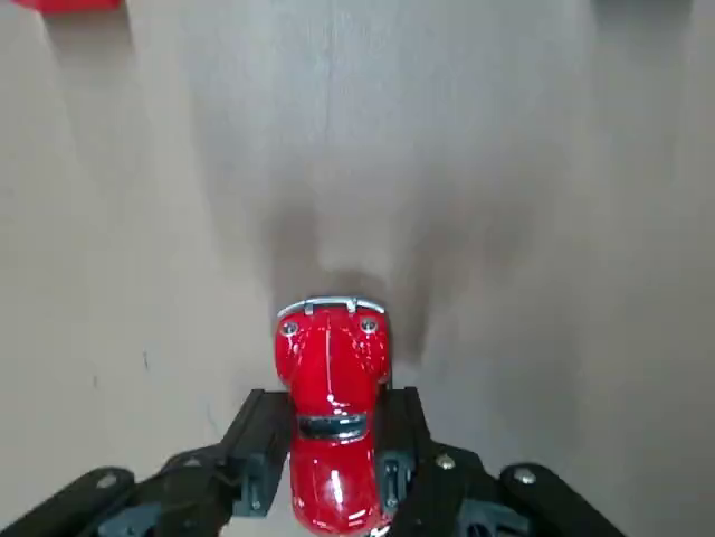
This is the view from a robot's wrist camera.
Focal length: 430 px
the thin silver bumper seen at 331,302 z distance from camera: 165 mm
farther-by the spot at pixel 503,397 vs the toy car seen at 329,365: 41 mm
sensor-to-spot at pixel 26,48 distance: 164 mm
estimated depth of the spot at pixel 426,342: 184 mm
the spot at pixel 655,385 camera depth: 184 mm
